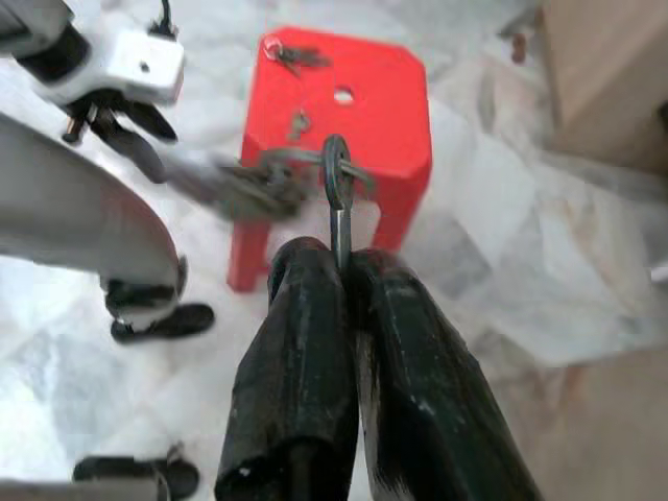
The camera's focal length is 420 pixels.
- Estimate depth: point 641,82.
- 37.4 in.
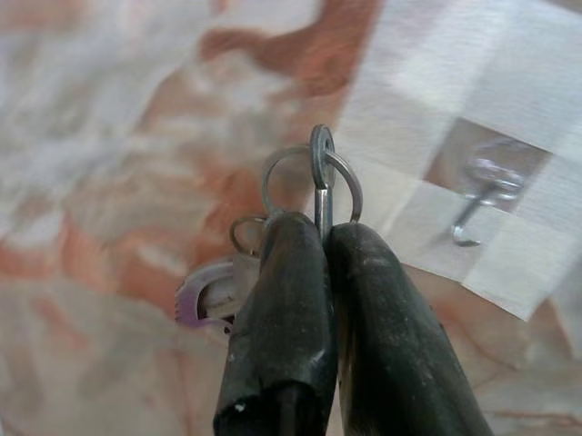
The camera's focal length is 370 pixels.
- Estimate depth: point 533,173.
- 4.8 in.
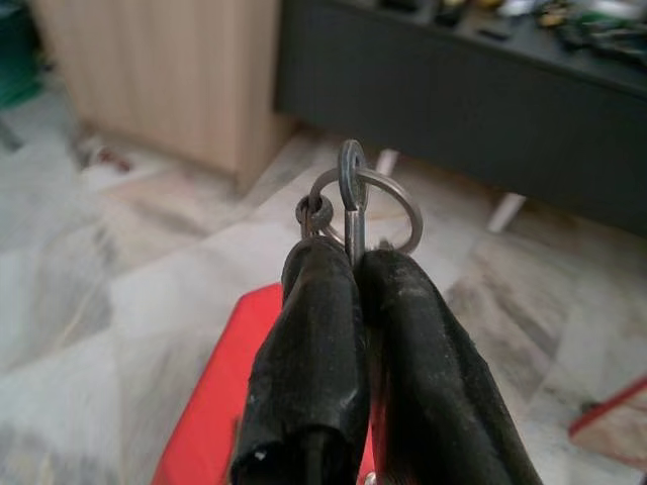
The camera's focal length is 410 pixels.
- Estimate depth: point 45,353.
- 32.9 in.
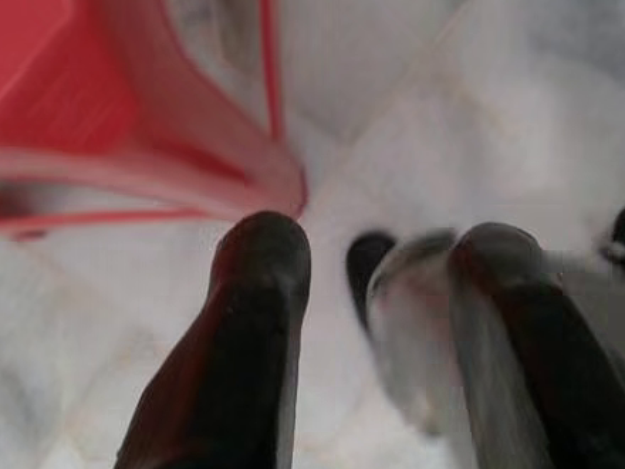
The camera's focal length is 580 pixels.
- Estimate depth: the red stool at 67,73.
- 7.6 in.
